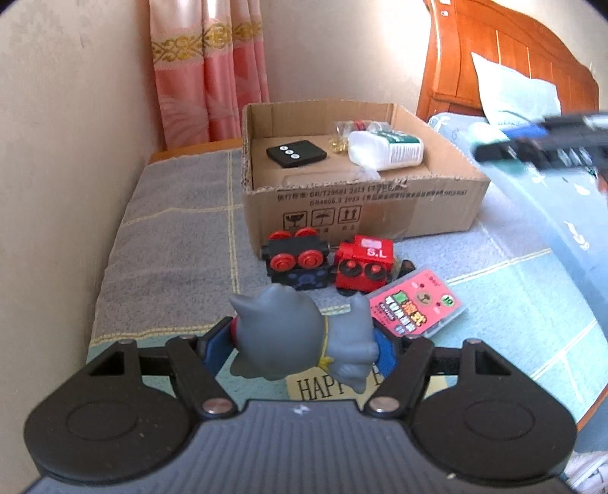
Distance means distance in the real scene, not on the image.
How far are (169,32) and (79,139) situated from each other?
296 mm

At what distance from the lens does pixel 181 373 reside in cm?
7.2

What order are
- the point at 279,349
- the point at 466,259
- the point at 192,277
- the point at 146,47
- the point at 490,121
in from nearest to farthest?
the point at 279,349 → the point at 192,277 → the point at 466,259 → the point at 146,47 → the point at 490,121

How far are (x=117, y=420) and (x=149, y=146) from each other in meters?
0.521

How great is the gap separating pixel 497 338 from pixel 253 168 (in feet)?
1.114

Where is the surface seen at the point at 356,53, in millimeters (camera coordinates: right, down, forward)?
(229, -822, 918)

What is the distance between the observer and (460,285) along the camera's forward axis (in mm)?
253

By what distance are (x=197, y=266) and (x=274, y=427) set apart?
0.229m

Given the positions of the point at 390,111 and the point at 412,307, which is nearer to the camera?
the point at 412,307

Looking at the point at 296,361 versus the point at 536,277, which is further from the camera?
the point at 536,277

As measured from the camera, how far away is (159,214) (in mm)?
308

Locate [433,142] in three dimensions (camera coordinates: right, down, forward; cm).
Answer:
(18.4, -15.6, 33.9)

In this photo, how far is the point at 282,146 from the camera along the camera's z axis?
0.376 meters

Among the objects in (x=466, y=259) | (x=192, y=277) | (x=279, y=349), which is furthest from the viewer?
(x=466, y=259)

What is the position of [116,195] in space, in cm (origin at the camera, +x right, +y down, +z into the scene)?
(-24.6, -8.1, 31.6)

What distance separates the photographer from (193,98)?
457 mm

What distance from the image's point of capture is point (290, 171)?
346 millimetres

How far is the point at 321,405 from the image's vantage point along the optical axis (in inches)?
2.37

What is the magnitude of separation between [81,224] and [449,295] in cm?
36.3

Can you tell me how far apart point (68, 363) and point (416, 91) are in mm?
1445

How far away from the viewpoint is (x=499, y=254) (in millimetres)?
282

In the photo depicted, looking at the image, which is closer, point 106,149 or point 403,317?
point 403,317

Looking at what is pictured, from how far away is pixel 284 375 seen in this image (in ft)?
0.426
